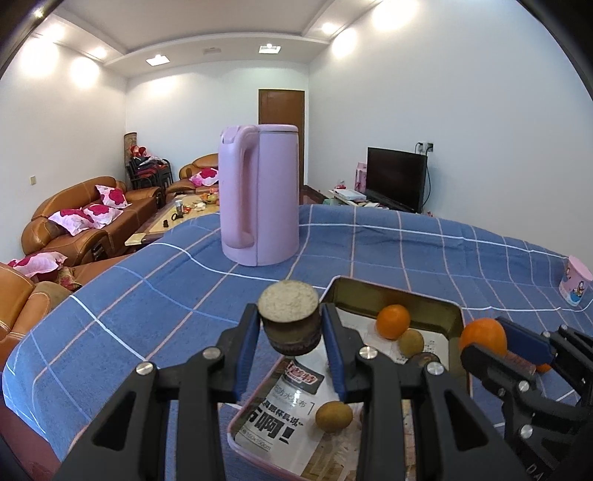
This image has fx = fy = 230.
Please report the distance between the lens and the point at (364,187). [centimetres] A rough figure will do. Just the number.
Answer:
217
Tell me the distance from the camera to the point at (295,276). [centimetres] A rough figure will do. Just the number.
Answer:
32
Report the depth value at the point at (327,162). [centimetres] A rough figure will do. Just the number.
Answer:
334
